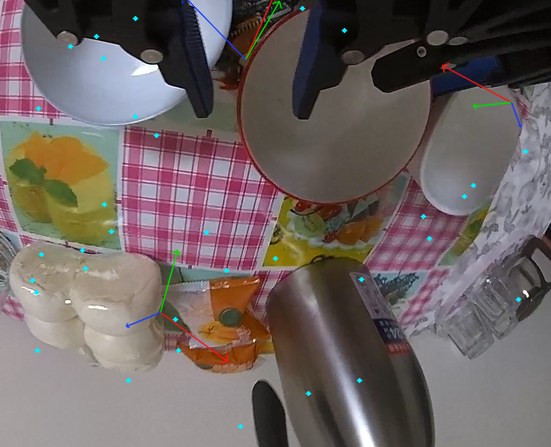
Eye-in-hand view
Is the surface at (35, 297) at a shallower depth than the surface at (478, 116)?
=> Yep
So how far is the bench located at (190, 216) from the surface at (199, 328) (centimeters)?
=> 11.0 centimetres
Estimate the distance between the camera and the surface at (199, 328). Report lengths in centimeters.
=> 25.3 centimetres
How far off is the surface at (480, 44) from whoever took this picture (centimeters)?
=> 6.8 centimetres
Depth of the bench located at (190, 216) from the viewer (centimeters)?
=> 22.3 centimetres
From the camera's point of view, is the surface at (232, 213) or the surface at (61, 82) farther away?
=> The surface at (232, 213)
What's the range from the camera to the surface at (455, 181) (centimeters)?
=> 21.4 centimetres
